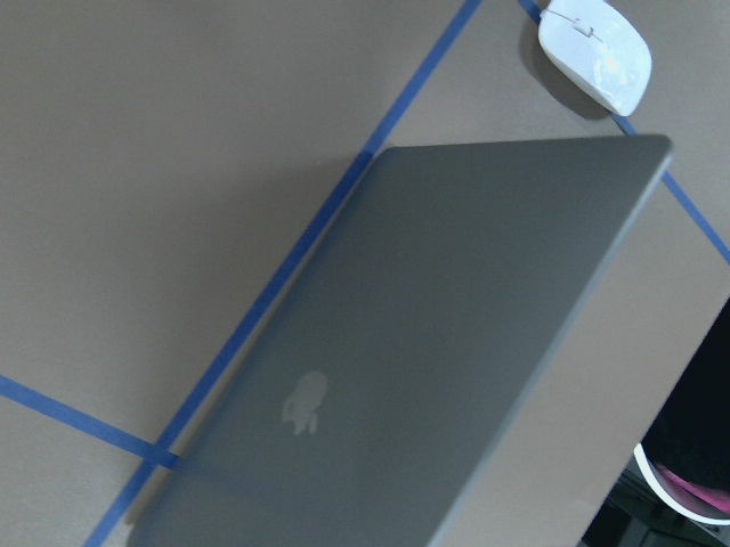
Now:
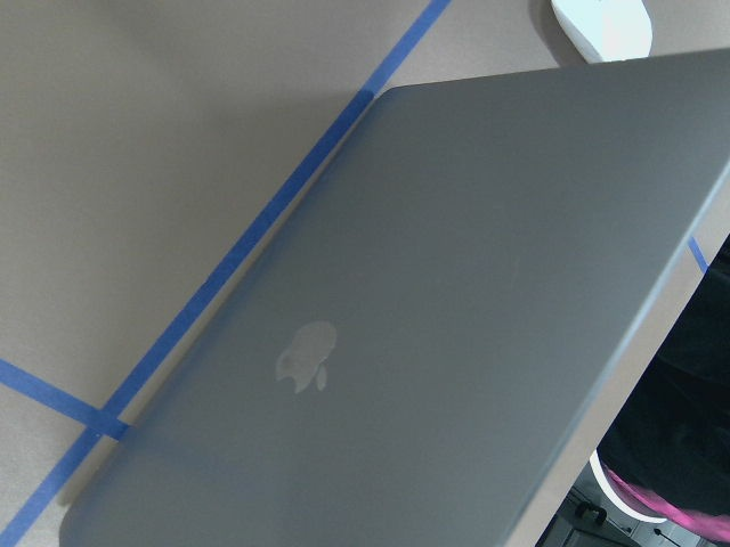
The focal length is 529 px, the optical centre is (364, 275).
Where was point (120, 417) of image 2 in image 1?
[170, 450]
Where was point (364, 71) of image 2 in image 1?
[362, 135]
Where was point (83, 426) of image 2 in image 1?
[140, 459]
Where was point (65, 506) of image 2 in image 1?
[130, 525]
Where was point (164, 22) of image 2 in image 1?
[183, 121]
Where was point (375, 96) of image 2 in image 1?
[374, 156]
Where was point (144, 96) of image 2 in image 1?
[171, 184]
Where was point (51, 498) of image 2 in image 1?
[119, 518]
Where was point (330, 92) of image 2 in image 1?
[332, 158]
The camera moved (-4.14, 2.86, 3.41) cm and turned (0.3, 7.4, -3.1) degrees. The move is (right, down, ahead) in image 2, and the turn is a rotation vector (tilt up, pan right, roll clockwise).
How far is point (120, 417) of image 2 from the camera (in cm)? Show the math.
In image 1: (170, 450)
Lens distortion: small
Corrected for the turn = (170, 450) rotated by (-0.3, -7.4, 3.1) degrees = (78, 450)
Parallax in x = 78 - 120 = -42 px
Pixels from centre = 78 - 364 = -286 px
Depth = (focal length * move right - pixels from centre * move ahead) / parallax = (529 * (-4.14) - (-286) * 3.41) / (-42) = (-2190.06 - (-975.26)) / (-42) = -1214.8 / (-42) = 28.9 cm
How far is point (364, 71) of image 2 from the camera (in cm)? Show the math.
In image 1: (362, 135)
Lens distortion: small
Corrected for the turn = (362, 135) rotated by (-0.3, -7.4, 3.1) degrees = (301, 135)
Parallax in y = 135 - 71 = 64 px
Pixels from centre = 135 - 275 = -140 px
Depth = (focal length * move down - pixels from centre * move ahead) / parallax = (529 * 2.86 - (-140) * 3.41) / 64 = (1512.94 - (-477.4)) / 64 = 1990.34 / 64 = 31.1 cm
